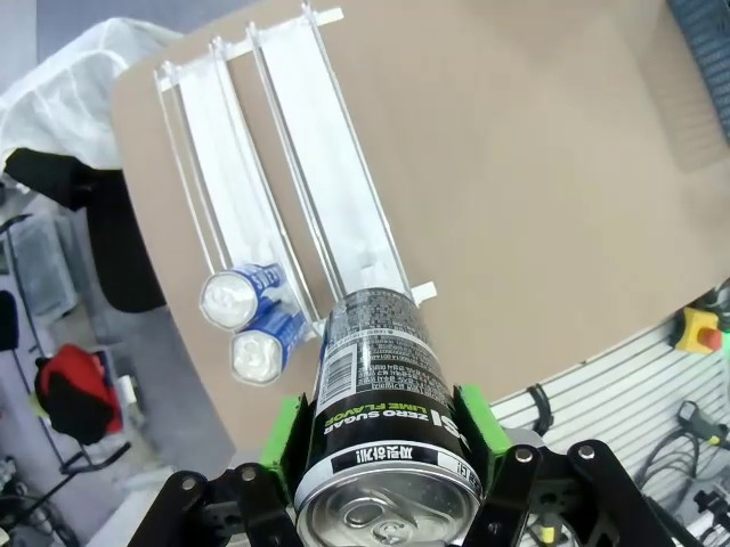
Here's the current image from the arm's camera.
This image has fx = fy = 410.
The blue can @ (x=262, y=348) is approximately forty-seven millimetres in width.
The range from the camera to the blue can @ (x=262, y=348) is three hundred forty-two millimetres.
